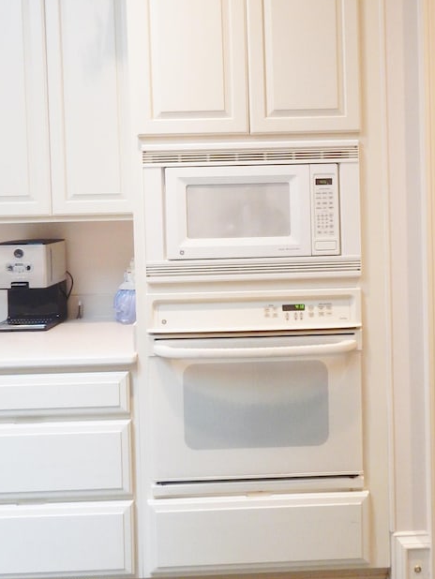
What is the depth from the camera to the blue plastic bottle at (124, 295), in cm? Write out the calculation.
Opposite edges: (131, 259), (131, 324)
Actual size across the line of sight ≈ 27.8 cm
Size in the image = 324 - 259 = 65 px
Focal length ≈ 550 px
Distance from the camera = focal length × actual size / size in the image = 550 × 27.8 / 65 = 235.2 cm
